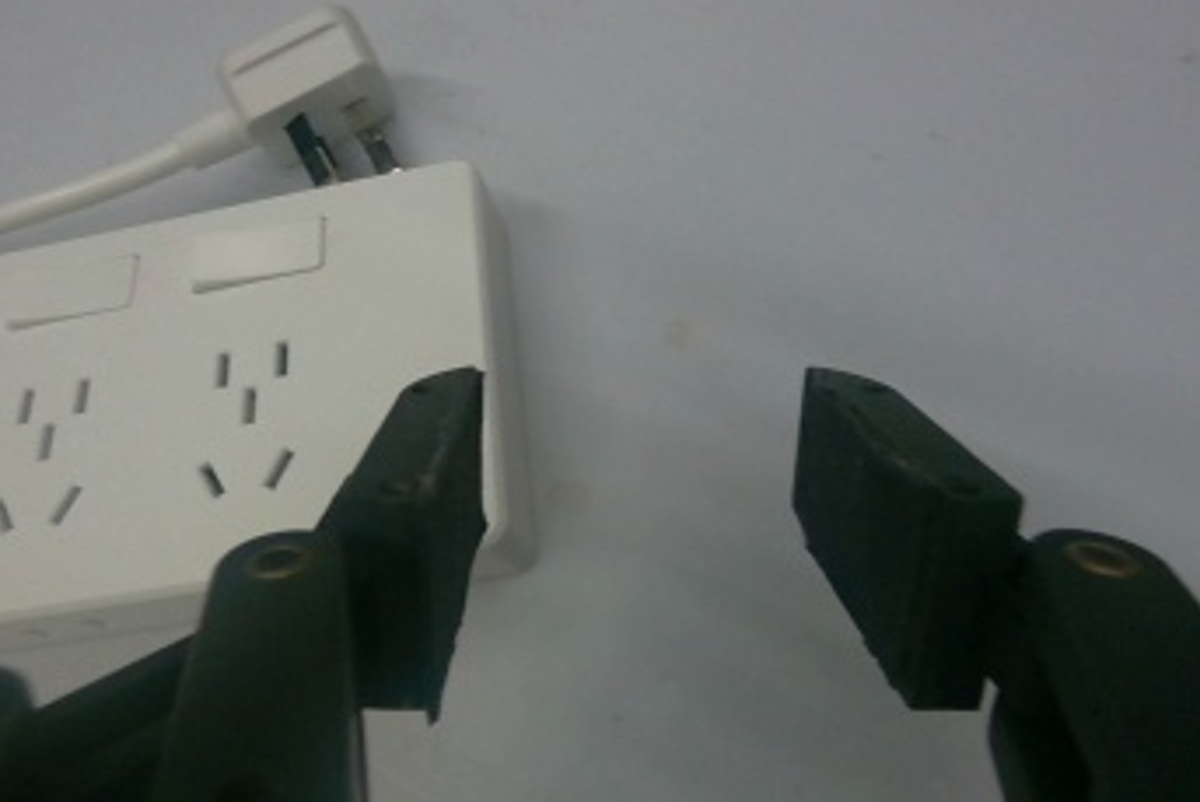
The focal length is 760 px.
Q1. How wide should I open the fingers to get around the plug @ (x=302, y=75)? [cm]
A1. about 3.4 cm

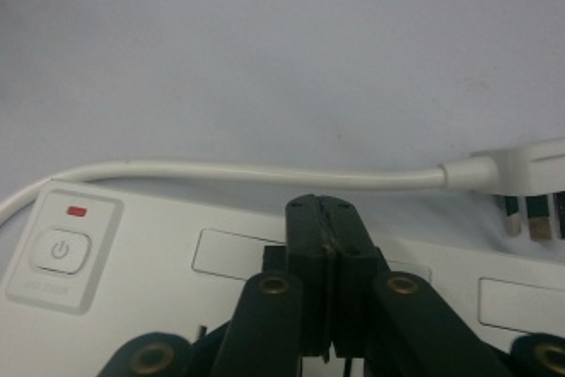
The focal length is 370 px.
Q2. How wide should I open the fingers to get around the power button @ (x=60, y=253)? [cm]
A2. about 1.3 cm

